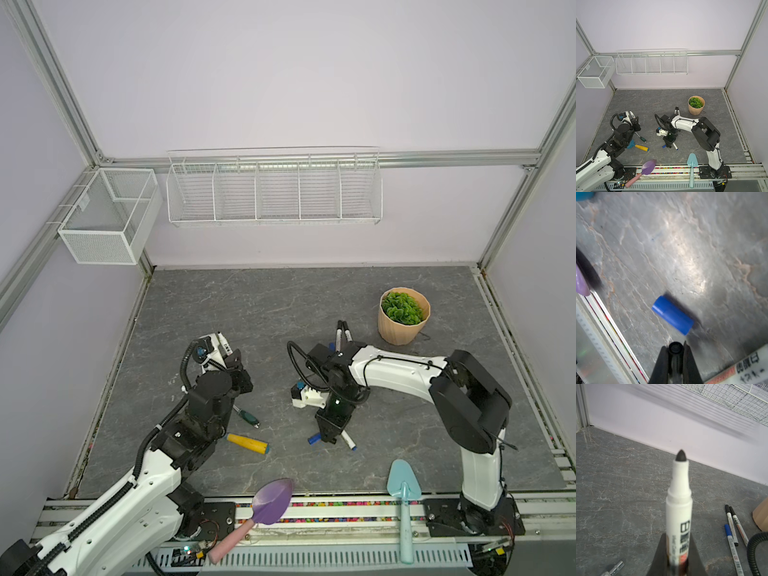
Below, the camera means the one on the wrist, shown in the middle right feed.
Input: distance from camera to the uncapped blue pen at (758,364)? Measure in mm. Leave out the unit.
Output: 71
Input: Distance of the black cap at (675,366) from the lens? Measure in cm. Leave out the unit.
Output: 8
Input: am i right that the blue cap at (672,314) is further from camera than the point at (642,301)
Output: No
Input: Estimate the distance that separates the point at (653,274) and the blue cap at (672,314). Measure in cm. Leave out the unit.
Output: 4
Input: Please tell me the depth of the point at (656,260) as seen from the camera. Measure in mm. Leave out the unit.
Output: 93
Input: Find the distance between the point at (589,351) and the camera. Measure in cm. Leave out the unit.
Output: 30
